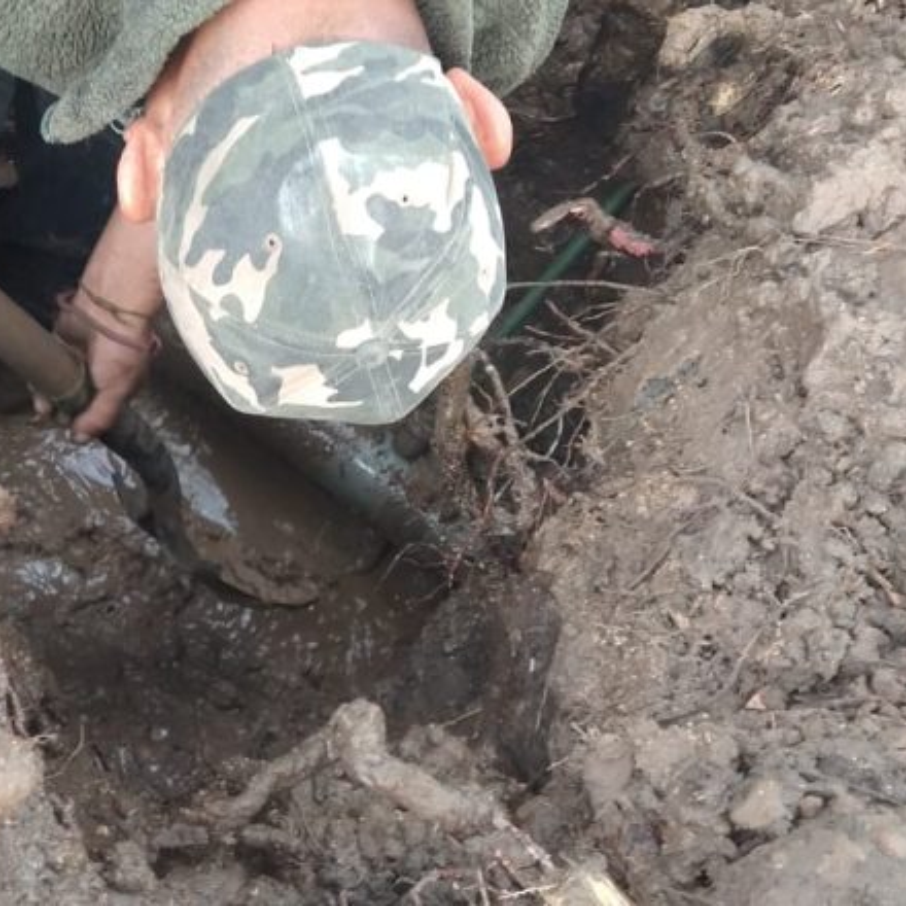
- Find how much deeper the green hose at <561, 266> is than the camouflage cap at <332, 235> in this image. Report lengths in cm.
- around 60.4 centimeters
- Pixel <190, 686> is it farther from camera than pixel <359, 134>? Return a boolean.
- true
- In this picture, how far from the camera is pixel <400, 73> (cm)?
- around 78.4 centimeters
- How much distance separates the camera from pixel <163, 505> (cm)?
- around 139.8 centimeters
